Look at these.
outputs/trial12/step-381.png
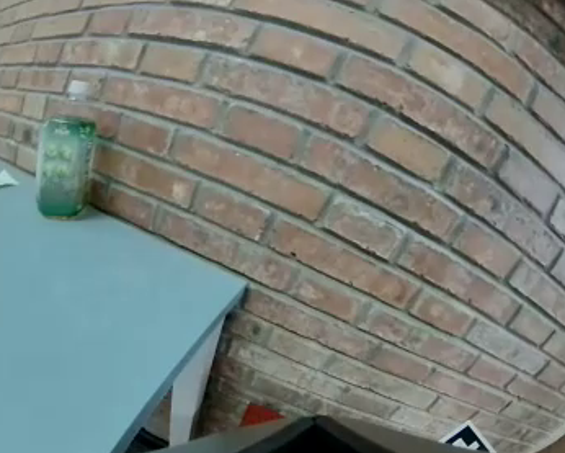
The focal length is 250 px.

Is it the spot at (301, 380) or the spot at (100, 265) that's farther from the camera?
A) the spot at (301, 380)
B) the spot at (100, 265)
A) the spot at (301, 380)
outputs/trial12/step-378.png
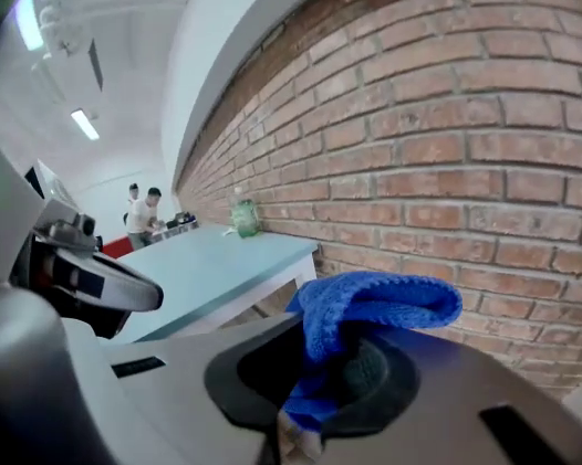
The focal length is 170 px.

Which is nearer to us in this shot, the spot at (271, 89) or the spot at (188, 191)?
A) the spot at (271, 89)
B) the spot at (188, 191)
A) the spot at (271, 89)
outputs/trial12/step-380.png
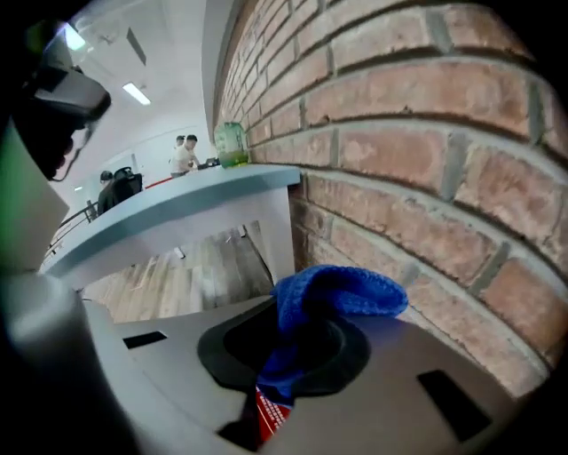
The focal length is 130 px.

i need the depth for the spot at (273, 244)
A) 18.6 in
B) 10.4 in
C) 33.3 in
B) 10.4 in
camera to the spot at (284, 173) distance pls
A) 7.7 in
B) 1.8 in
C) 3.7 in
A) 7.7 in
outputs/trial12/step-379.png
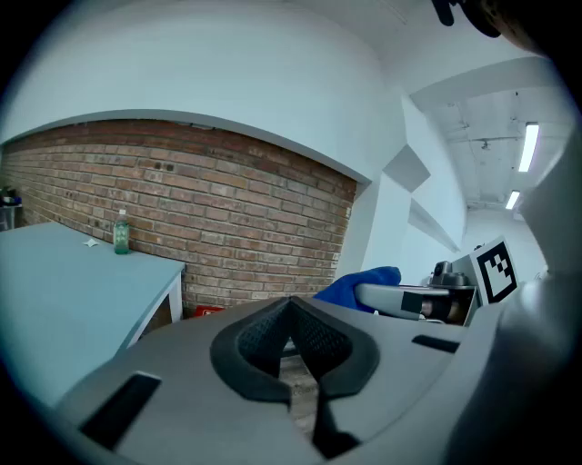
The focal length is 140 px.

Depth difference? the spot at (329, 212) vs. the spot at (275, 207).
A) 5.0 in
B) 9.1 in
A) 5.0 in
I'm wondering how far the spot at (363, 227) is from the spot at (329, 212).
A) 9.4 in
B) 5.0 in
A) 9.4 in
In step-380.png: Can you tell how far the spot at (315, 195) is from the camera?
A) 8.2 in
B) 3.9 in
A) 8.2 in
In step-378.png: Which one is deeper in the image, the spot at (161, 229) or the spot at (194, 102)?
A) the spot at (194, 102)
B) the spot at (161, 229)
B) the spot at (161, 229)
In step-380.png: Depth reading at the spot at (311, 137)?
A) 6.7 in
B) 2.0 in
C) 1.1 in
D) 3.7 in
A) 6.7 in
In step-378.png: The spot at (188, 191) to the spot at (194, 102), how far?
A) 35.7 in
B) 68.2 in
B) 68.2 in
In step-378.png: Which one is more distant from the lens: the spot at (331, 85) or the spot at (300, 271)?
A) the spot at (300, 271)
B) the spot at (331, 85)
A) the spot at (300, 271)
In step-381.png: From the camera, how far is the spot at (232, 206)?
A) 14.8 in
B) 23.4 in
A) 14.8 in
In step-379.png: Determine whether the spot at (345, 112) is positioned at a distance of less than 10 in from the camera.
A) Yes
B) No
B) No
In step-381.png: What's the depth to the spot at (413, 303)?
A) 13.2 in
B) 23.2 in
A) 13.2 in
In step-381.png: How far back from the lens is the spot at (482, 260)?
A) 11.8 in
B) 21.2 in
A) 11.8 in
